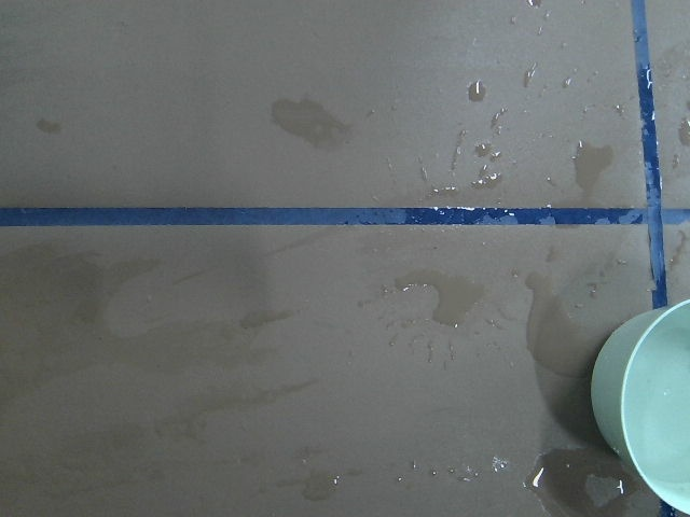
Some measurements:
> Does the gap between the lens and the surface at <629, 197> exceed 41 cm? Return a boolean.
False
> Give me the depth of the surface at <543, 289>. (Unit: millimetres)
Around 305 mm
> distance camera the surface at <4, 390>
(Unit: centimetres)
Around 26.1 cm
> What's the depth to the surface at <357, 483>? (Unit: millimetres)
Around 283 mm
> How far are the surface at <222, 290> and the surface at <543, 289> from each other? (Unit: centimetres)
Around 19.1 cm
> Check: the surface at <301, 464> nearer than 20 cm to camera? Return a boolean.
False
